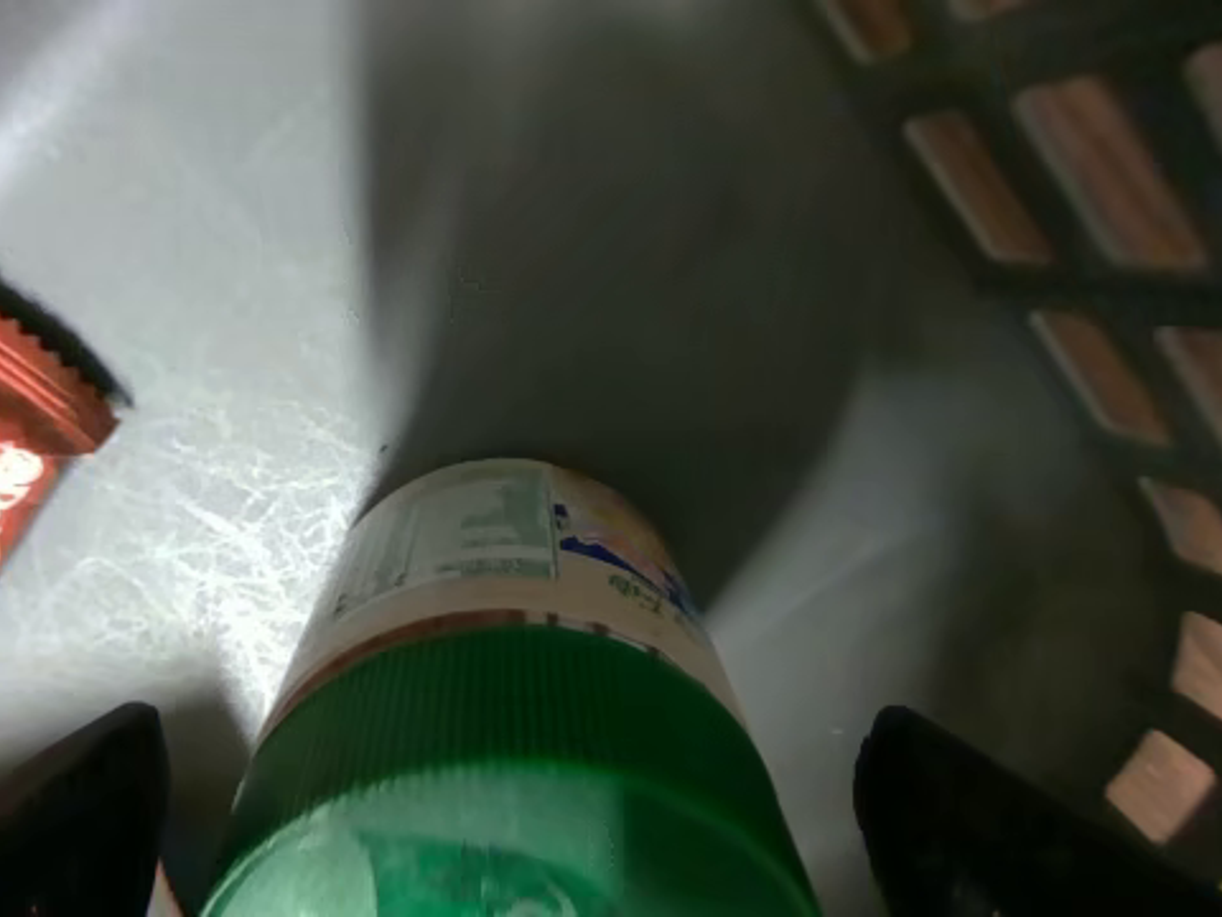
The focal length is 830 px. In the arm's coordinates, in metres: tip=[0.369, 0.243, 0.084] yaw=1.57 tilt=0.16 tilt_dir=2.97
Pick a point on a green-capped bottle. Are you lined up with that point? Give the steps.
Green-capped bottle: pixel (502, 574)
Spot straight below the gripper: (499, 752)
Error right in the picture ≈ 0.001 m
Error up in the picture ≈ 0.017 m
Picture right, in the arm's axes = (cos(yaw), sin(yaw)) = (cos(1.57), sin(1.57)) = (0.001, 1.000)
Picture up, in the arm's axes = (-sin(yaw), cos(yaw)) = (-1.000, 0.001)
Move = error right · picture right + error up · picture up = 0.001 · (0.001, 1.000) + 0.017 · (-1.000, 0.001) = (-0.017, 0.001) m
Goal = tip + move = (0.369, 0.243) + (-0.017, 0.001) = (0.352, 0.244) m
Length of the move = √((-0.017)² + 0.001²) = 0.017 m
Lined up (within 0.02 m)? 0.017 < 0.02, so yes
